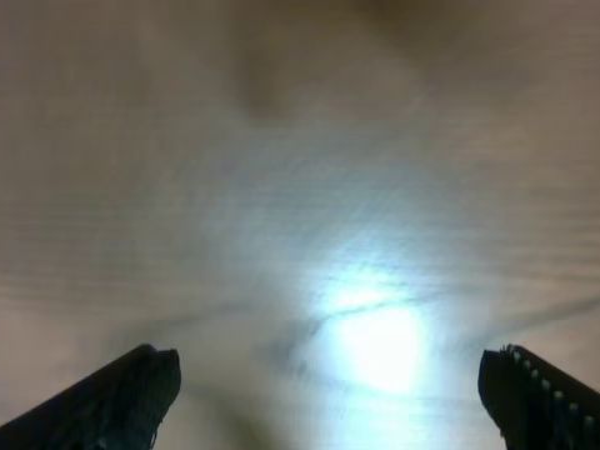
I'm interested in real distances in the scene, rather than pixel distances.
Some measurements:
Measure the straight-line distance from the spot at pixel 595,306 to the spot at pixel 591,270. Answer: That's roughly 0.9 inches.
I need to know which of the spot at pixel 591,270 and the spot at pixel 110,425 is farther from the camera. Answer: The spot at pixel 591,270, it's more distant.
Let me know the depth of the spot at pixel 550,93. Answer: The spot at pixel 550,93 sits about 6.7 inches away.
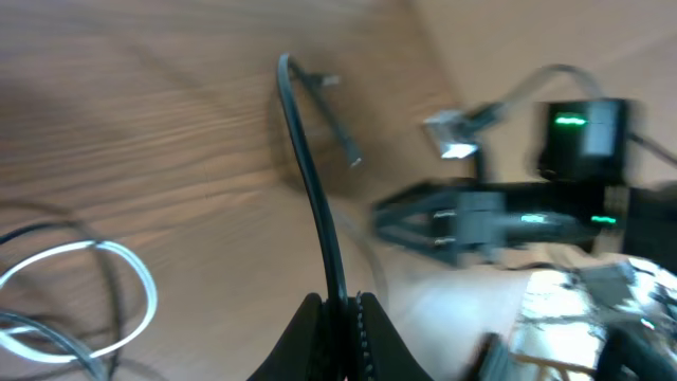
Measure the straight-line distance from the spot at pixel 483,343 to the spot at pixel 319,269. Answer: That's roughly 15.1 inches.
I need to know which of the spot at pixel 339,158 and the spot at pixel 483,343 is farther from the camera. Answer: The spot at pixel 483,343, it's more distant.
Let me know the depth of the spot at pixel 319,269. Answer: The spot at pixel 319,269 sits about 16.0 inches away.
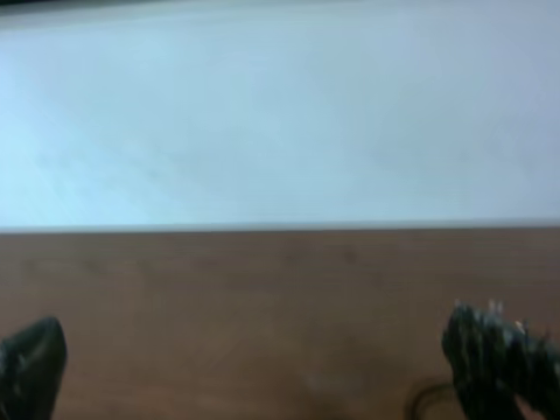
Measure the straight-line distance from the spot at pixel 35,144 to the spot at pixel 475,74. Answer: That's roughly 27.6 inches.
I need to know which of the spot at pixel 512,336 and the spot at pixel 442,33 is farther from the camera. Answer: The spot at pixel 442,33, it's more distant.
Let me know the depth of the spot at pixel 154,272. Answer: The spot at pixel 154,272 sits about 22.7 inches away.
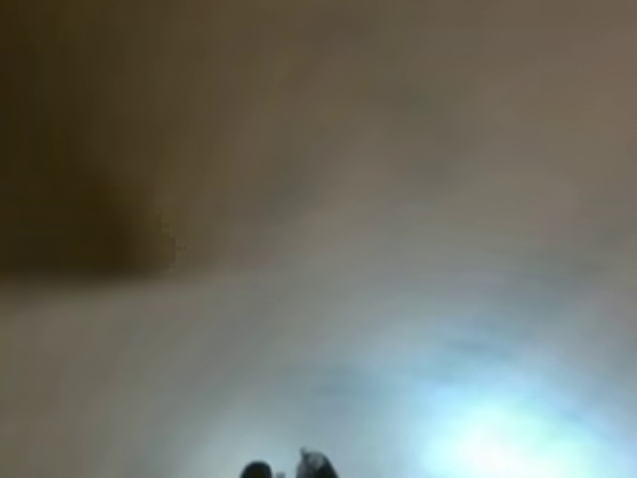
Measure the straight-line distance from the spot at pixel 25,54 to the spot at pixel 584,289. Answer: That's roughly 5.1 inches.
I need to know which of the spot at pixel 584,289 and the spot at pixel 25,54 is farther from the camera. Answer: The spot at pixel 584,289, it's more distant.
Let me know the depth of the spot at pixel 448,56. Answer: The spot at pixel 448,56 sits about 5.6 inches away.
